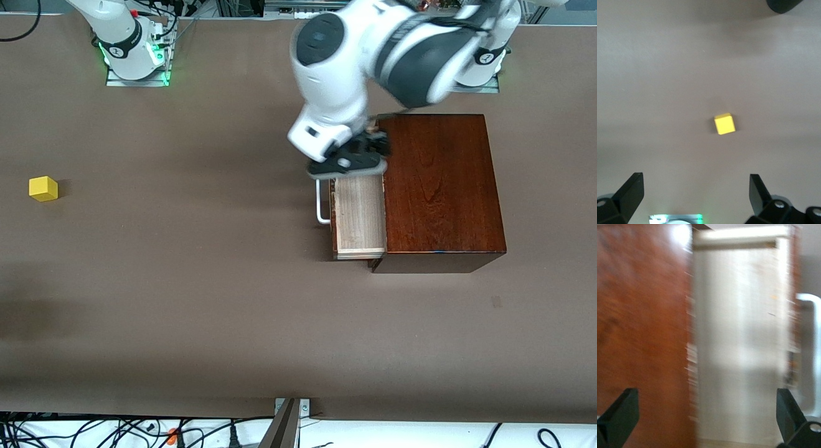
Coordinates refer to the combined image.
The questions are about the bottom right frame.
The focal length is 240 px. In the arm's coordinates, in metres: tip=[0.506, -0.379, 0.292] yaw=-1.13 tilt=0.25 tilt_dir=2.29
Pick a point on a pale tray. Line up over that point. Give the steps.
Pale tray: at (739, 338)
Where the gripper would land: (743, 333)
Offset right in the picture ≈ -0.005 m
Offset up in the picture ≈ -0.008 m
Picture right, in the arm's axes = (cos(yaw), sin(yaw)) = (cos(-1.13), sin(-1.13)) = (0.427, -0.904)
Picture up, in the arm's axes = (-sin(yaw), cos(yaw)) = (0.904, 0.427)
Move = offset right × picture right + offset up × picture up = -0.005 × (0.427, -0.904) + (-0.008) × (0.904, 0.427) = (-0.009, 0.001) m
New position = tip + move = (0.506, -0.379) + (-0.009, 0.001) = (0.497, -0.378) m
Distance to move = √((-0.009)² + 0.001²) = 0.009 m
Lined up already (within 0.02 m)? 0.009 < 0.02, so yes
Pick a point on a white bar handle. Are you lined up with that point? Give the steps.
White bar handle: at (818, 351)
Where the gripper would land: (743, 333)
Offset right in the picture ≈ 0.118 m
Offset up in the picture ≈ -0.067 m
Picture right, in the arm's axes = (cos(yaw), sin(yaw)) = (cos(-1.13), sin(-1.13)) = (0.427, -0.904)
Picture up, in the arm's axes = (-sin(yaw), cos(yaw)) = (0.904, 0.427)
Move = offset right × picture right + offset up × picture up = 0.118 × (0.427, -0.904) + (-0.067) × (0.904, 0.427) = (-0.010, -0.135) m
New position = tip + move = (0.506, -0.379) + (-0.010, -0.135) = (0.496, -0.514) m
Distance to move = √((-0.010)² + (-0.135)²) = 0.135 m
Lined up (within 0.02 m)? 0.135 ≥ 0.02, so no
